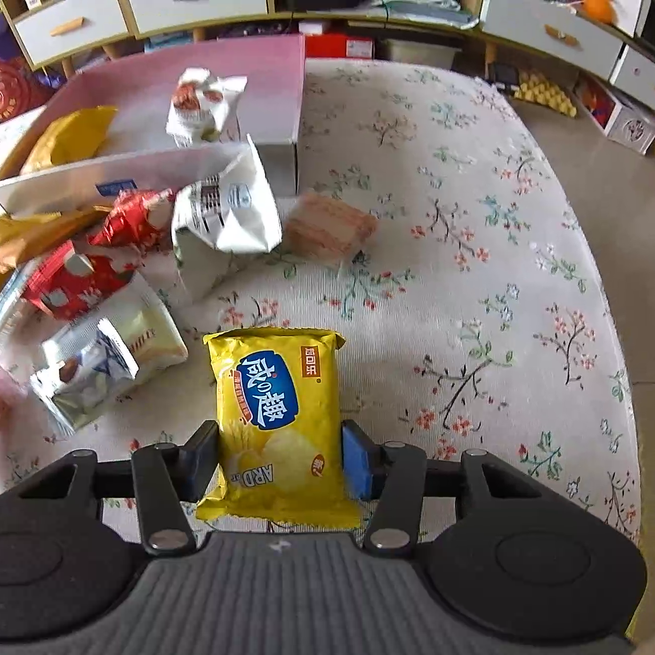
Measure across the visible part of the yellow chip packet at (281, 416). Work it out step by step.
Physical span ≈ 7.1 cm
Endpoints: (278, 521), (285, 329)
Span in the image = √((285 − 278)² + (521 − 329)²) = 192 px
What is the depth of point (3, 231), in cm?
21.7
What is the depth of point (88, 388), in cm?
16.5
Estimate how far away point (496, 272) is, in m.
0.205
